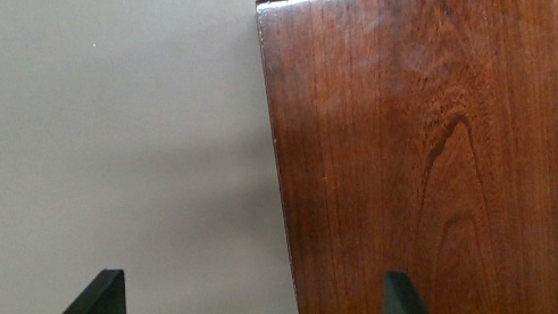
The sideways correction needed to align the end effector with the block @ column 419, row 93 is 12 centimeters right.
To point right at the block, the image-frame shift for the gripper is up.
To be level with the block, the gripper must still advance 20 centimeters.
